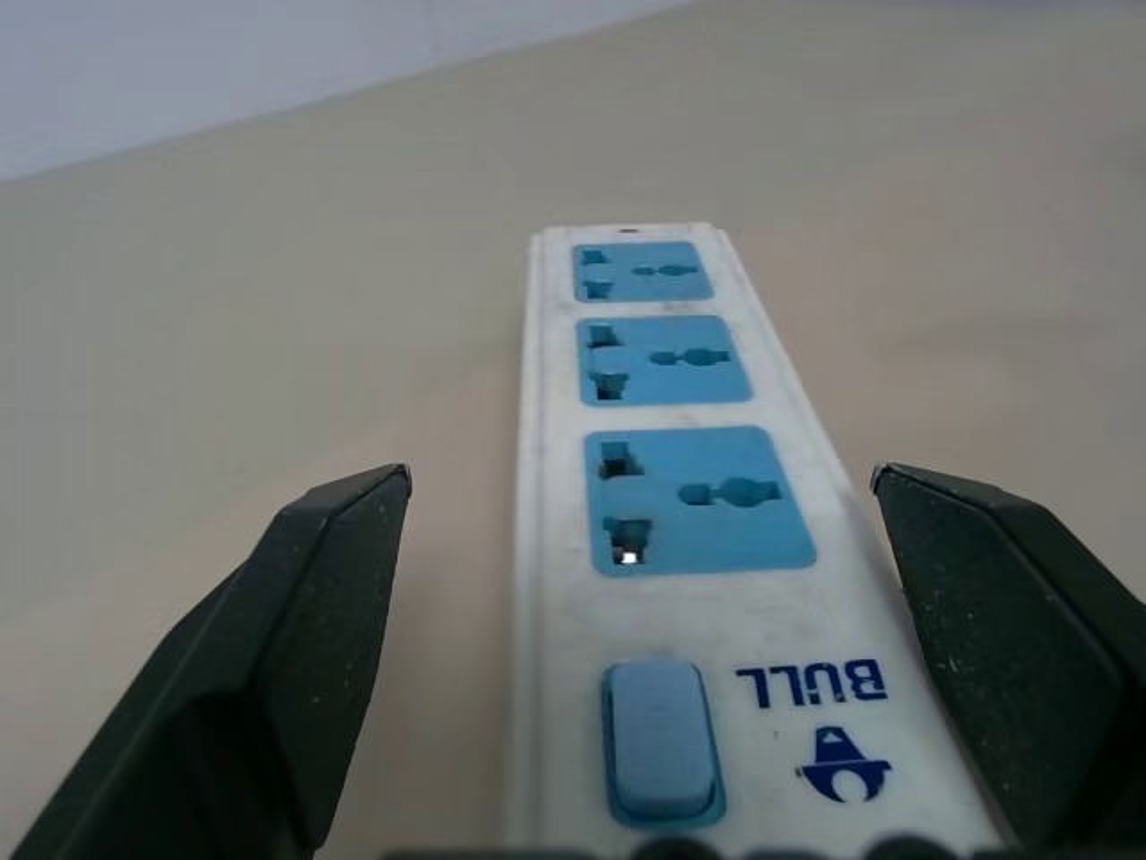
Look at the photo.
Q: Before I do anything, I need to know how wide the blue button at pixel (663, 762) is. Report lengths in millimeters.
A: 12 mm.
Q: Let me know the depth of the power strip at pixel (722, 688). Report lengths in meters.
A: 0.086 m.
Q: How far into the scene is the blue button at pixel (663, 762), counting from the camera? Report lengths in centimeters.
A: 7.7 cm.
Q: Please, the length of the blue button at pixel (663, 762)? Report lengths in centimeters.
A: 1.7 cm.
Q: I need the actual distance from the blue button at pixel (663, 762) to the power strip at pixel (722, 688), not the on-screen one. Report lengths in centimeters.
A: 1.3 cm.
